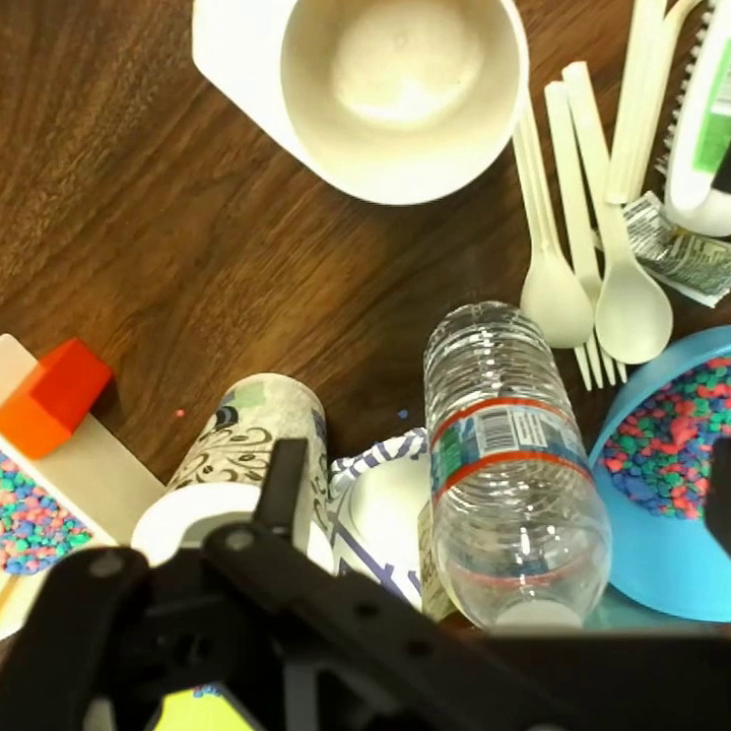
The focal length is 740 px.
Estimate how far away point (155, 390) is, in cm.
42.2
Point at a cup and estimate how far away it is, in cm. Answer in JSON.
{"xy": [402, 69], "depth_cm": 32.6}
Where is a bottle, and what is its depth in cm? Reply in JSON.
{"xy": [519, 519], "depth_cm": 23.7}
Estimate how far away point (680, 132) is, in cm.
31.6
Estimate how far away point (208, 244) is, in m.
0.377
